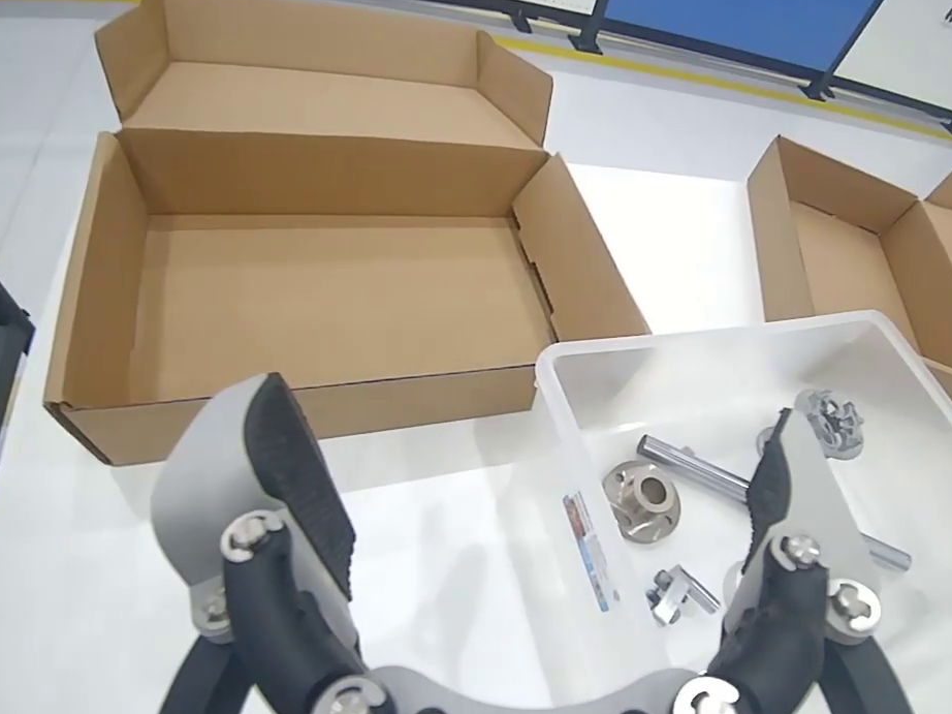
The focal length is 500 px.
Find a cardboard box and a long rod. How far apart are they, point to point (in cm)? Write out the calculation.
Cardboard box: at (337, 199), depth: about 39.9 cm
Long rod: at (654, 449), depth: about 35.2 cm
Difference across the image: about 31.4 cm
Depth difference = 39.9 - 35.2 = 4.7 cm
Total distance = sqrt(difference across the image^2 + depth difference^2) = sqrt(31.4^2 + 4.7^2) = 31.7 cm
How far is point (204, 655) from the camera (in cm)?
8.1
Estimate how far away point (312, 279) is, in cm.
37.1
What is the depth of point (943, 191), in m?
0.56
